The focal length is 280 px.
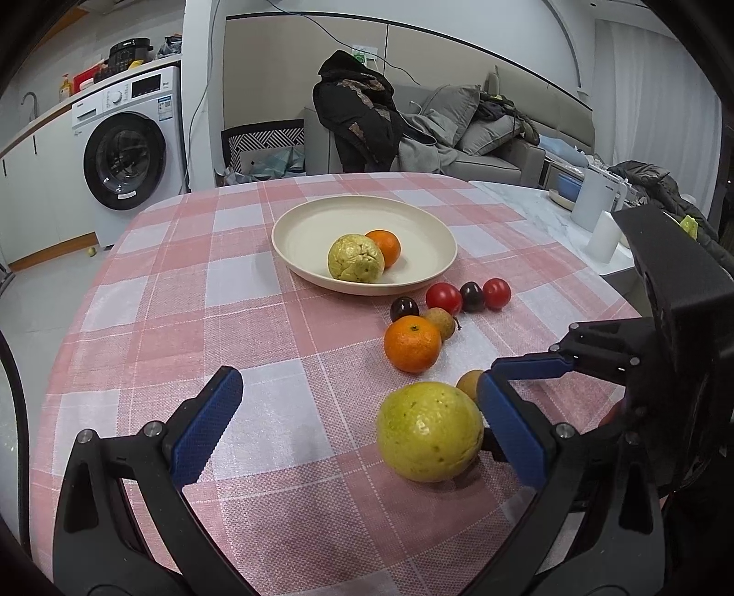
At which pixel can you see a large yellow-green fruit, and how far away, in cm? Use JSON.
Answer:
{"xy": [429, 431], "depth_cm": 12.7}

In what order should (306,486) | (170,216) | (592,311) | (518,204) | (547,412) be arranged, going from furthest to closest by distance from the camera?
(518,204) > (170,216) > (592,311) > (547,412) > (306,486)

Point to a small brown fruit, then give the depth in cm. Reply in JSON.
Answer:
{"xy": [469, 384], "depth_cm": 19.0}

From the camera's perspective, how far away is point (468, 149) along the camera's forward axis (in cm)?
162.0

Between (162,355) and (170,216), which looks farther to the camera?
(170,216)

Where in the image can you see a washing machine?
(129,151)

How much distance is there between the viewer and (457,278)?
1.087ft

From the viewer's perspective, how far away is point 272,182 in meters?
0.57

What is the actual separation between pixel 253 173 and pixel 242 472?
6.745ft

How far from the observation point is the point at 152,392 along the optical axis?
0.575 ft

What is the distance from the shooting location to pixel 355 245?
0.865ft

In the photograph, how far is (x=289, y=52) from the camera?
1385 millimetres

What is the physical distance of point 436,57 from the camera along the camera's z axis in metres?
1.64

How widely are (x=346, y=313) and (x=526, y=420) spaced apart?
214mm

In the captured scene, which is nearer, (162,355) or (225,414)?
(225,414)

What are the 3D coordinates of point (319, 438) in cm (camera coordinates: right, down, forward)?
(-2.8, 10.3, 17.3)

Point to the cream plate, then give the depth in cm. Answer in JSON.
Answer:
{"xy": [303, 229], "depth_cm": 37.6}

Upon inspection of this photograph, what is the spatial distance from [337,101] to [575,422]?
53.25 inches

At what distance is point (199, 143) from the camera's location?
1.20m

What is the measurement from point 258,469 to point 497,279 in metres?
0.29

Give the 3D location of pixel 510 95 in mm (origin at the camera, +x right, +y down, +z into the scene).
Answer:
(1428, -1819, 1923)
